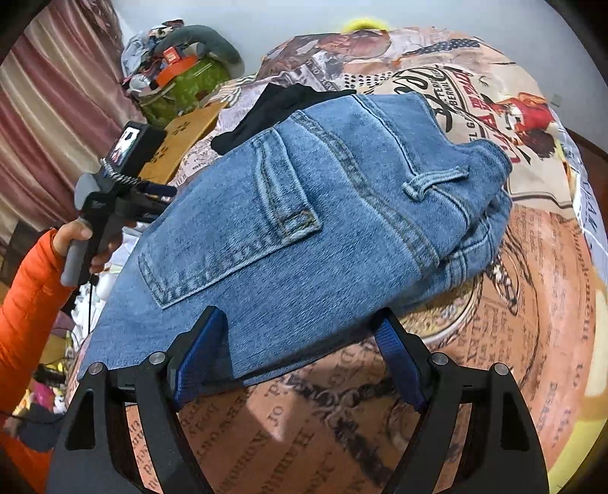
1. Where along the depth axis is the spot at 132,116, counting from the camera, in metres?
1.22 metres.
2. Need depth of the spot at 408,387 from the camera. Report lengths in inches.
3 inches.
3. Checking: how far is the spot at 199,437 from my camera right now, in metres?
0.08 metres.
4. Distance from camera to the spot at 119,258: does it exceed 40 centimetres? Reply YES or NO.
YES.
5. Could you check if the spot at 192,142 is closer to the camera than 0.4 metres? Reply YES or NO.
NO.
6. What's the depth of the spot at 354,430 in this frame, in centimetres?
8 centimetres.
